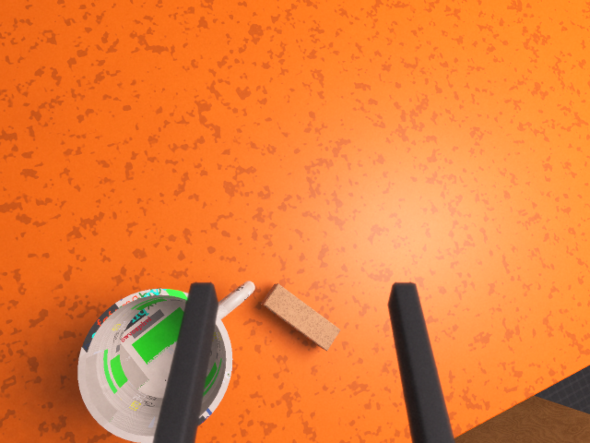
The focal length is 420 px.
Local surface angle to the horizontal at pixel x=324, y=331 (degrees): 0°
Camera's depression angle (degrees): 76°
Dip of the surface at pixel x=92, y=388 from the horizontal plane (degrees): 88°
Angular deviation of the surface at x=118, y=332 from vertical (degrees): 6°
